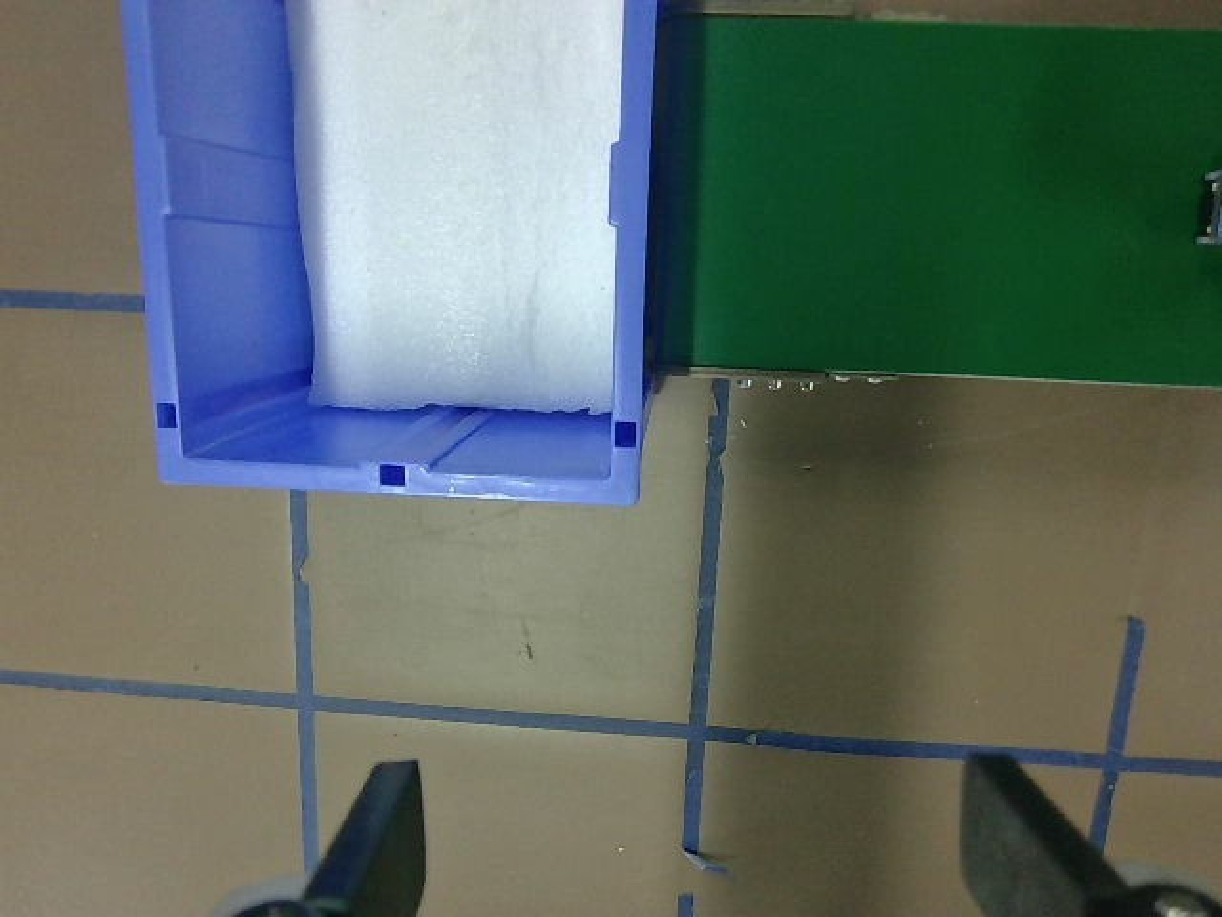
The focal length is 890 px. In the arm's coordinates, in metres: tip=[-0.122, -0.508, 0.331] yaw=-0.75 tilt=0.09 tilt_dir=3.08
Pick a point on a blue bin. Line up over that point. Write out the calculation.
Blue bin: pixel (210, 81)
Spot straight below the gripper: (686, 459)
Offset right in the picture ~ -0.200 m
Offset up in the picture ~ 0.181 m
Picture right, in the arm's axes = (cos(yaw), sin(yaw)) = (cos(-0.75), sin(-0.75)) = (0.732, -0.682)
Picture up, in the arm's axes = (-sin(yaw), cos(yaw)) = (0.682, 0.732)
Move = offset right * picture right + offset up * picture up = -0.200 * (0.732, -0.682) + 0.181 * (0.682, 0.732) = (-0.023, 0.269) m
Goal = tip + move = (-0.122, -0.508) + (-0.023, 0.269) = (-0.145, -0.239) m
Distance to move = sqrt((-0.023)**2 + 0.269**2) = 0.270 m
Lined up before moving (within 0.02 m)? 0.270 >= 0.02, so no
